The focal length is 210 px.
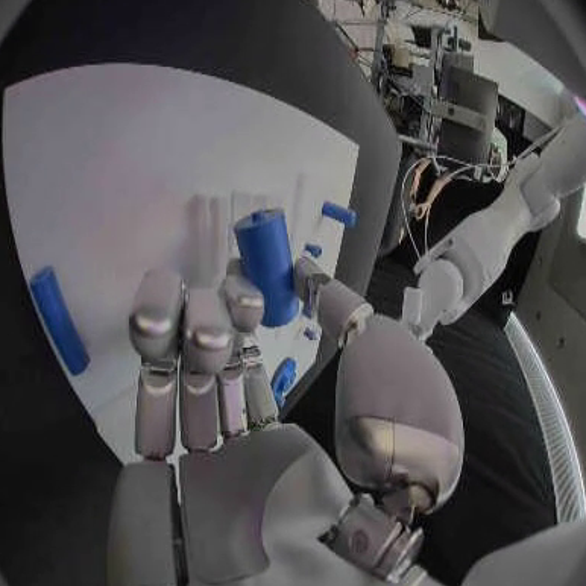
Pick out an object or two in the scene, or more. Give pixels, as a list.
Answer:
- blue cylinder (267, 264)

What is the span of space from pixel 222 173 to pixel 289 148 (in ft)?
0.256

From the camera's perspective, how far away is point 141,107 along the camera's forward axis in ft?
0.251

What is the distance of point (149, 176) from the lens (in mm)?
96

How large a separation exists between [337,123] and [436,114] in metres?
1.116

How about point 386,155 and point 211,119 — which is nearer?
point 211,119

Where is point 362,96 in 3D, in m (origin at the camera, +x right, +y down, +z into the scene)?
(0.112, -0.252, 0.262)

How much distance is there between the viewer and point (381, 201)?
52.9 centimetres

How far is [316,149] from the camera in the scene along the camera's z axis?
0.707 feet

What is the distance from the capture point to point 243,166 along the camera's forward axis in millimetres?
148

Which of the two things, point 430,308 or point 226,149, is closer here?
point 226,149

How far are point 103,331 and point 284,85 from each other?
0.214 m

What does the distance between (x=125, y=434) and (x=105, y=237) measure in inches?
5.47

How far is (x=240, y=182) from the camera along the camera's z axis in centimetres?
15.2

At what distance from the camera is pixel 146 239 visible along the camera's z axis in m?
0.106

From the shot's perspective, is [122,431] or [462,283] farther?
[462,283]

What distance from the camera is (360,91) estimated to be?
254 mm

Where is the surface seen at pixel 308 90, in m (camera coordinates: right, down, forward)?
(0.019, -0.170, 0.176)
